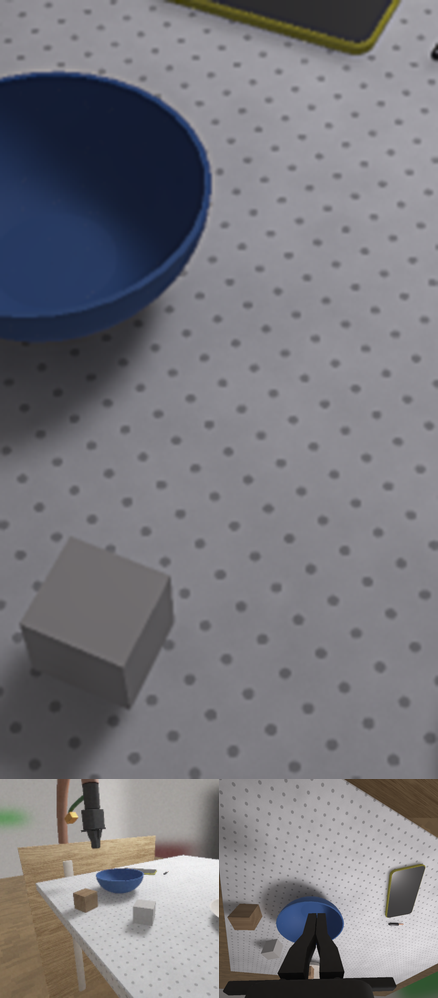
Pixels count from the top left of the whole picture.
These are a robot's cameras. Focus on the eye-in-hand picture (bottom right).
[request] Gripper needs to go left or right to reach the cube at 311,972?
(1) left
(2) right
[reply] 1
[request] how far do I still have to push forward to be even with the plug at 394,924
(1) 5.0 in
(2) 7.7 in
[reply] 1
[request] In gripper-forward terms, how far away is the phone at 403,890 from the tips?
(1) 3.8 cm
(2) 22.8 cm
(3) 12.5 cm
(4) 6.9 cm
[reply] 3
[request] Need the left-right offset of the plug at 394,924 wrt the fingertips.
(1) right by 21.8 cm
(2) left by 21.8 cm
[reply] 1
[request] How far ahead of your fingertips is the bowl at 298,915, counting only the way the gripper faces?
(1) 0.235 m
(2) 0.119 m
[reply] 2
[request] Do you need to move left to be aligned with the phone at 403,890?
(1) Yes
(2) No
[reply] 2
